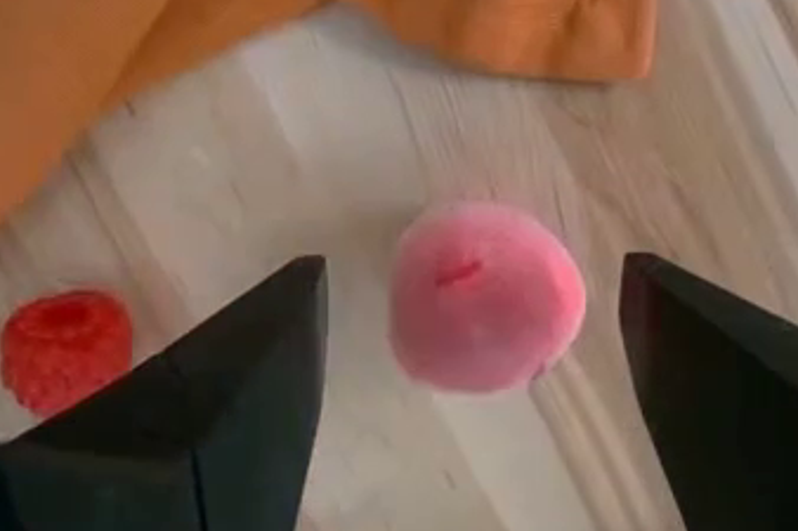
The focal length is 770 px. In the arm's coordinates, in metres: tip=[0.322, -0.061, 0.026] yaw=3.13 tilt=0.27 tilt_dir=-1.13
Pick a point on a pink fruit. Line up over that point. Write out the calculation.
Pink fruit: at (485, 298)
Where the gripper would land: (487, 275)
Error right in the image ≈ 0.000 m
Error up in the image ≈ -0.003 m
Image right, in the arm's axes = (cos(yaw), sin(yaw)) = (cos(3.13), sin(3.13)) = (-1.000, 0.012)
Image up, in the arm's axes = (-sin(yaw), cos(yaw)) = (-0.012, -1.000)
Move = error right × image right + error up × image up = 0.000 × (-1.000, 0.012) + (-0.003) × (-0.012, -1.000) = (0.000, 0.003) m
Goal = tip + move = (0.322, -0.061) + (0.000, 0.003) = (0.322, -0.058) m
Distance to move = √(0.000² + 0.003²) = 0.003 m
Lined up already (within 0.02 m)? 0.003 < 0.02, so yes
